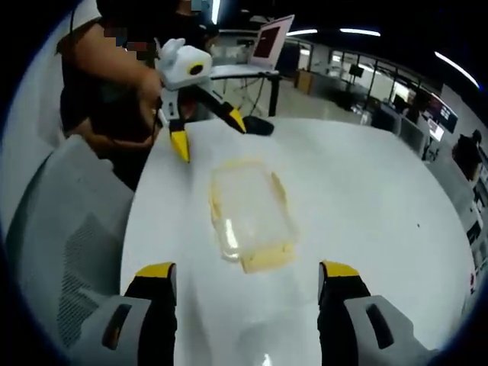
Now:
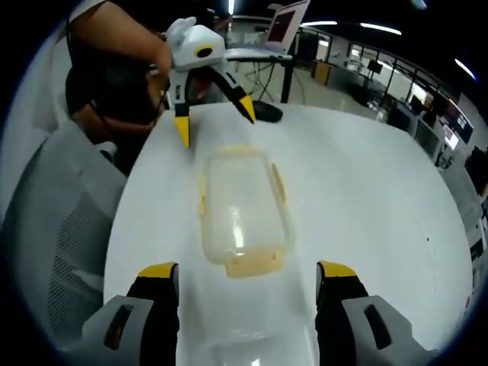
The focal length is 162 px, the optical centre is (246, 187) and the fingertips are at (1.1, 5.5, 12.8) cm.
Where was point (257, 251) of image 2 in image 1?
[268, 247]
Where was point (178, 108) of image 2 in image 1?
[172, 125]
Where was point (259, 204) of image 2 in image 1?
[264, 208]
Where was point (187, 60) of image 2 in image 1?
[181, 77]
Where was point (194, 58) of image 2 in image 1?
[186, 75]
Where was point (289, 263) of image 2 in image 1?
[297, 254]
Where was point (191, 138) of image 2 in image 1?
[190, 153]
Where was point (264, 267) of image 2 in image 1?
[277, 259]
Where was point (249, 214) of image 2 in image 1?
[256, 217]
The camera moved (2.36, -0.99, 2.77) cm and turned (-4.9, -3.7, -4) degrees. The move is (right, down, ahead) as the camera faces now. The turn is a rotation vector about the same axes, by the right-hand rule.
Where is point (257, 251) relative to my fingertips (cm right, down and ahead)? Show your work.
Match in image 1: (268, 247)
Lens distortion: small
Corrected for the turn = (268, 247) rotated by (4.9, 3.7, 4) degrees = (274, 234)
Shift in x = 274 - 257 = 17 px
Pixels from centre = 274 - 246 = 28 px
Depth = (focal length · move right - pixels from centre · move ahead) / shift = (162 · 2.36 - 28 · 2.77) / 17 = (382.32 - 77.56) / 17 = 304.76 / 17 = 17.9 cm
Right of the camera ≈ 1.3 cm
Down from the camera ≈ 7.5 cm
From the fingertips = (right, down, depth) - fingertips = (1.3, 7.5, 17.9) - (1.1, 5.5, 12.8) = (0.2, 2.0, 5.1) cm
Between the fingers? no
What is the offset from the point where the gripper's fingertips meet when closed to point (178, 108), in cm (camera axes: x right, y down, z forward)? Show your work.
Match in image 1: (172, 125)
Lens distortion: too large to triangulate
Depth ≈ 20.5 cm
Right of the camera ≈ -10.2 cm
Down from the camera ≈ -11.7 cm
From the fingertips = (right, down, depth) - fingertips = (-10.2, -11.7, 20.5) - (1.1, 5.5, 12.8) = (-11.3, -17.2, 7.7) cm
Between the fingers? no
